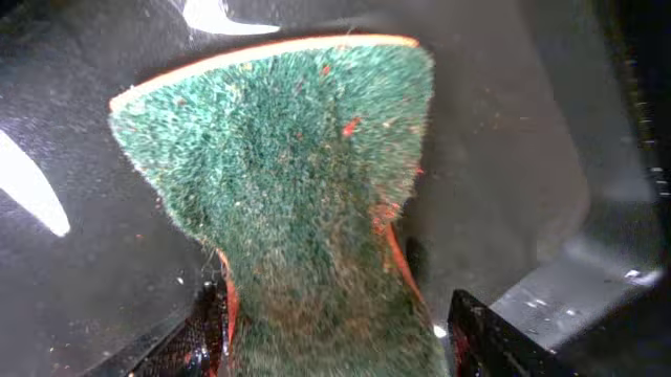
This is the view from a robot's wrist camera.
Quick one: lateral offset from the jaws to the sponge? Give it in meters. Just the number. Count left as positive. -> +0.015
How far ahead of the fingertips is the sponge, measured along the gripper's pointing direction? Give it in meters. Just the number. -> 0.006
Along the tool's up/down axis, how far is the sponge from the gripper's pointing line? Give it in meters. Just the number. Positive means down. -> -0.048
